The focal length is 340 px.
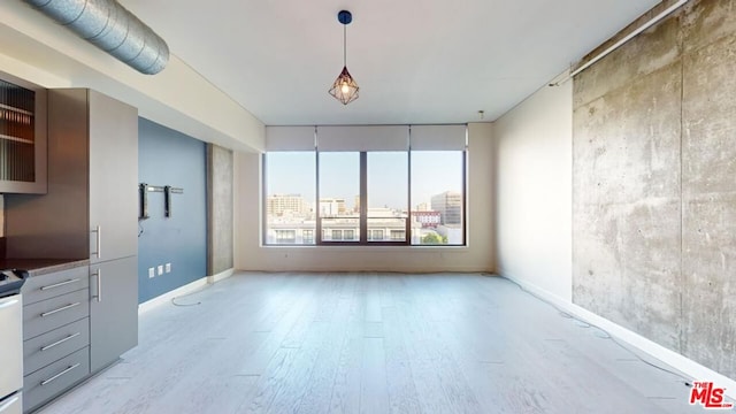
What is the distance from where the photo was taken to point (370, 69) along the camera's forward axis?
3.89 metres

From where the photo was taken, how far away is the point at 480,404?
2160 millimetres

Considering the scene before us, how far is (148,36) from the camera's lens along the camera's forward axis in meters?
2.63

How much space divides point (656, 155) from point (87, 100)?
4.45m

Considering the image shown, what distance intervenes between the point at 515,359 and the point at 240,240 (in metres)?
5.33

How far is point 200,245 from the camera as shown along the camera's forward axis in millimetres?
5430

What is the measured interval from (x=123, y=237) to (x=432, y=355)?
274 cm

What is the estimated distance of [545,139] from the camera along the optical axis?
14.8 ft

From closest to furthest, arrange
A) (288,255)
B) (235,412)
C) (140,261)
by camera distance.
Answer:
(235,412) → (140,261) → (288,255)

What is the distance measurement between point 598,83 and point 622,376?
274cm

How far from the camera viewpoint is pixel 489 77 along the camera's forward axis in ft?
13.7

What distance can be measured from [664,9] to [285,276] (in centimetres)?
584

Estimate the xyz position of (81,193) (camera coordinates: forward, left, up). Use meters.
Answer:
(2.42, 2.07, 0.10)

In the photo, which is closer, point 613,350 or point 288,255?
point 613,350

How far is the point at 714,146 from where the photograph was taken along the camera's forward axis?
231cm

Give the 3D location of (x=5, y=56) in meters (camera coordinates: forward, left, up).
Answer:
(2.40, 2.60, 1.07)

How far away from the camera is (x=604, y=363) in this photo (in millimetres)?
2691

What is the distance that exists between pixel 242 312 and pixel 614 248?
4.07 m

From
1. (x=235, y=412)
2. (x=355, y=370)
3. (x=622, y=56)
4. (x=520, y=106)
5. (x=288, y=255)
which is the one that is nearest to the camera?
(x=235, y=412)

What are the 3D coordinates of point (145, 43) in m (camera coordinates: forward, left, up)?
(2.58, 1.71, 1.26)

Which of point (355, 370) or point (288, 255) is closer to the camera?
point (355, 370)

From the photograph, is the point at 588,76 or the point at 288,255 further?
the point at 288,255

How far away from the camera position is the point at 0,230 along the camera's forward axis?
7.99ft
